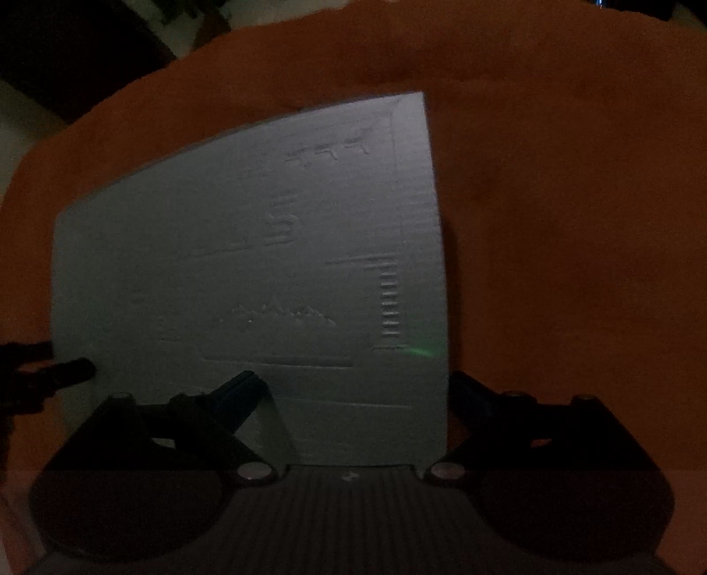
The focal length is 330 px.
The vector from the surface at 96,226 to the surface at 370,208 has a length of 0.174 m.
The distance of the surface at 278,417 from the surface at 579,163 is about 0.217 m.
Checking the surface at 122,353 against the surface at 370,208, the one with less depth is the surface at 370,208.
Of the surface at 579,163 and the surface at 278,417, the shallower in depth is the surface at 278,417.
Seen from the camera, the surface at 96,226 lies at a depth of 0.152 m.
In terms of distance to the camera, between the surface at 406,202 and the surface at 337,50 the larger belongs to the surface at 337,50.
